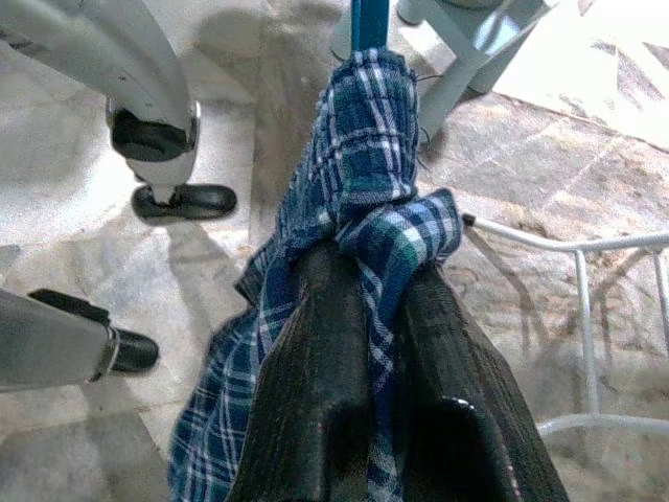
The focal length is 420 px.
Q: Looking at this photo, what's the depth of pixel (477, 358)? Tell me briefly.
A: Roughly 6.1 cm from the viewpoint.
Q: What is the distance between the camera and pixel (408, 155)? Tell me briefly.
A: That's 9.6 cm.
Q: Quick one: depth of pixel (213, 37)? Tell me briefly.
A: Approximately 93.9 cm.
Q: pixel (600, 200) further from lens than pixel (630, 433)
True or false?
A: true
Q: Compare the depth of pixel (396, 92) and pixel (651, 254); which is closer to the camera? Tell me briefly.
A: It looks like pixel (396, 92) is nearer.
